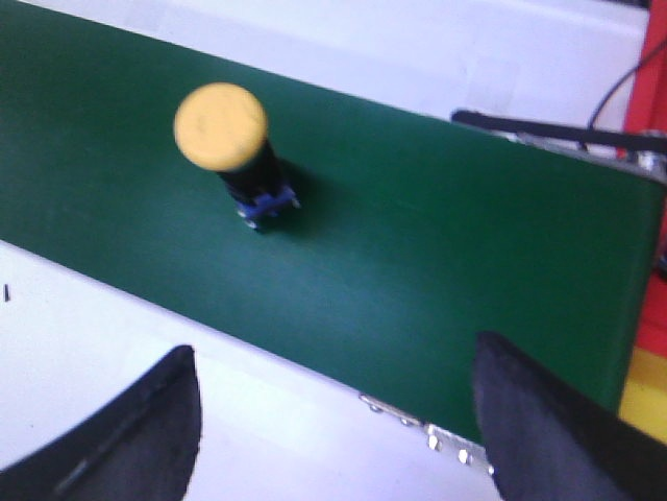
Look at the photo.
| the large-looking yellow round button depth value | 8 inches |
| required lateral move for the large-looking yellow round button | Left |
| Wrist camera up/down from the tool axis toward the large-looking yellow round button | Up |
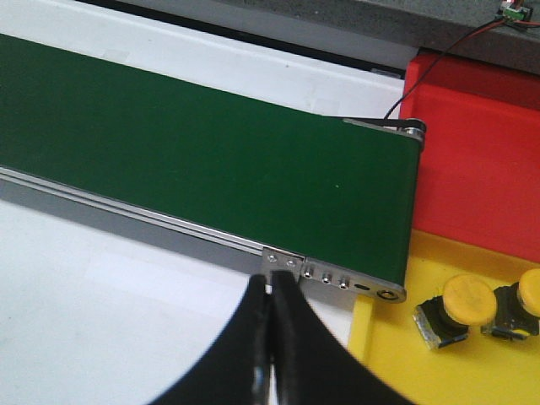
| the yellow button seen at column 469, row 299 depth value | 12 inches |
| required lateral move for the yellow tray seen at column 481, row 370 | Right |
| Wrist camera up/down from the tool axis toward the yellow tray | Down |
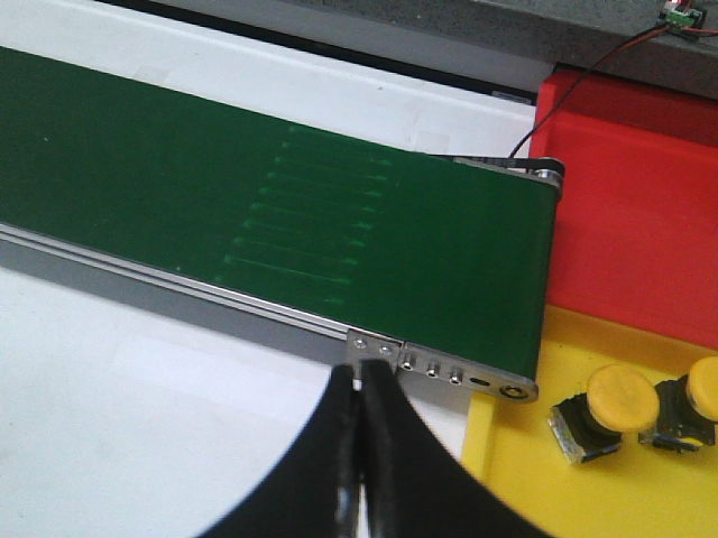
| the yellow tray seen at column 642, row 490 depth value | 14 inches |
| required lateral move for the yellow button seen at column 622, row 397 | Right |
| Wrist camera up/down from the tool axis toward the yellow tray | Down |
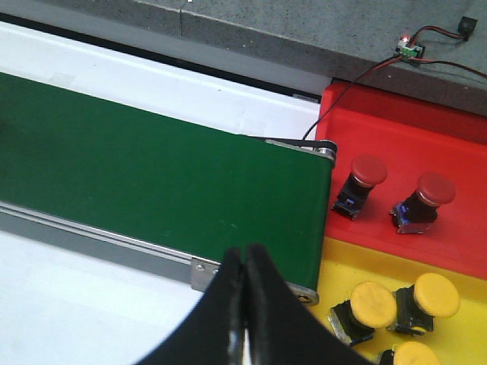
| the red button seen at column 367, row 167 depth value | 15 inches |
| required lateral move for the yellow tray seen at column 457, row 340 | Right |
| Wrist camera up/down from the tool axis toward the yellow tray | Down |
